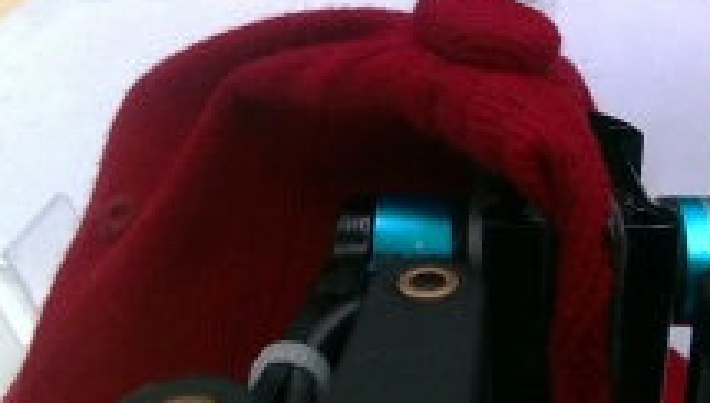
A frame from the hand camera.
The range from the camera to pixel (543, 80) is 0.09 m.
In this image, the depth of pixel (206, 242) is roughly 0.10 m.
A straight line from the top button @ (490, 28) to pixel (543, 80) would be 0.01 m long.
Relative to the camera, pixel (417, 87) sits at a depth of 0.09 m.
